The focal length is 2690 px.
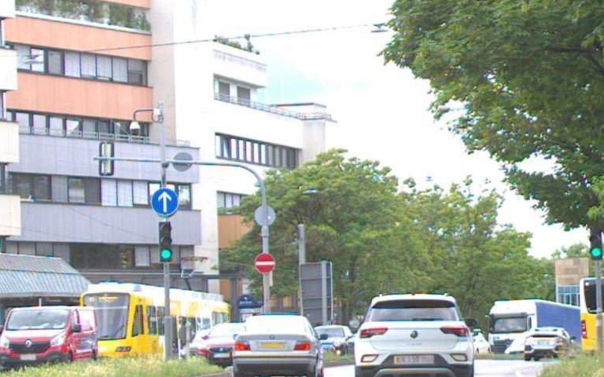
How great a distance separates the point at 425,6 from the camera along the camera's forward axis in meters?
35.9

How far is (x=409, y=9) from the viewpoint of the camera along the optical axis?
1413 inches

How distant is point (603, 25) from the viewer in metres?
32.1

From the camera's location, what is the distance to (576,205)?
51.6 meters

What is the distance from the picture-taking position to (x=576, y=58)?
34226 mm

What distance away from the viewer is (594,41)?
3298cm
